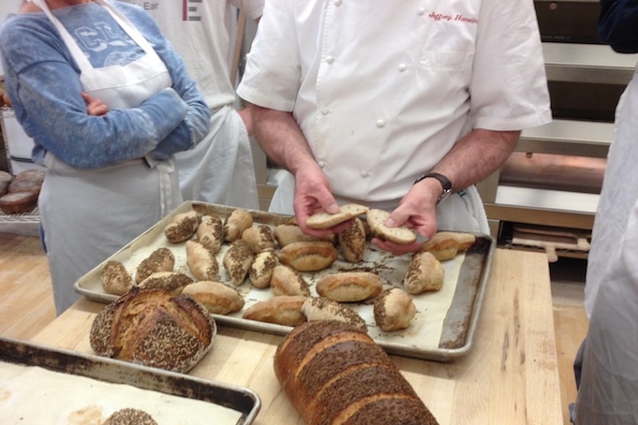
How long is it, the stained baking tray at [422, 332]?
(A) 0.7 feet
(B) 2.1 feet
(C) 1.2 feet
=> (B)
